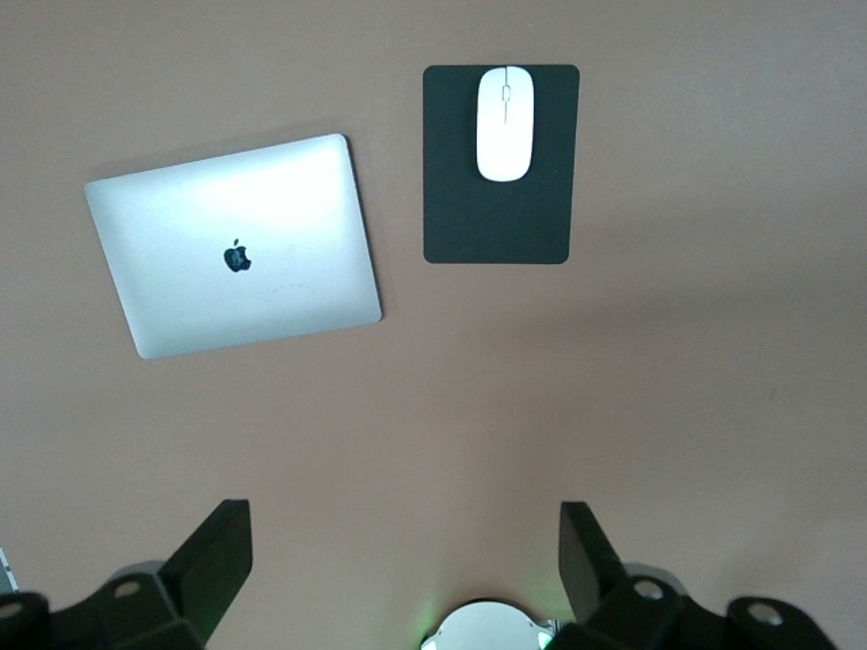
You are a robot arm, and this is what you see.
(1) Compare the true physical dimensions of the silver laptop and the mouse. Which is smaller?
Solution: The mouse.
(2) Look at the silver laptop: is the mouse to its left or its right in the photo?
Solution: Right.
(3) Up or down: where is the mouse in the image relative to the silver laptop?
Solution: Up.
